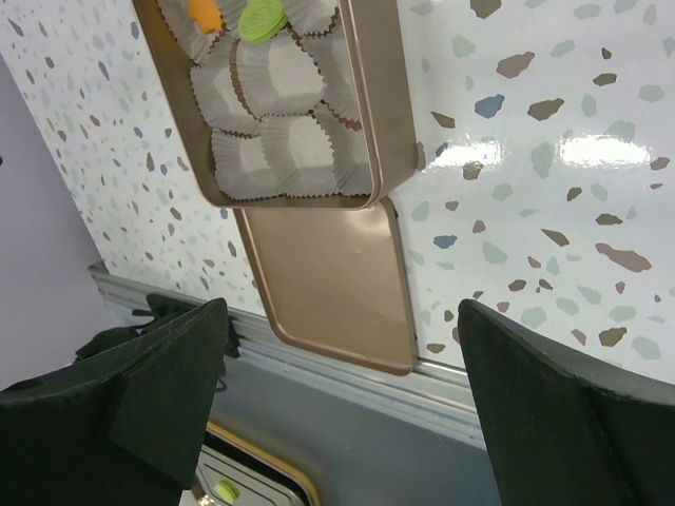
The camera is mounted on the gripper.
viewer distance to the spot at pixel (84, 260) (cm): 76.0
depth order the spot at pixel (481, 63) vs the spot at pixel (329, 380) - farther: spot at pixel (329, 380)
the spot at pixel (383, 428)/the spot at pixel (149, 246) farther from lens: spot at pixel (149, 246)
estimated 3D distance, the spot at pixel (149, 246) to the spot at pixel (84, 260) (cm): 25.4
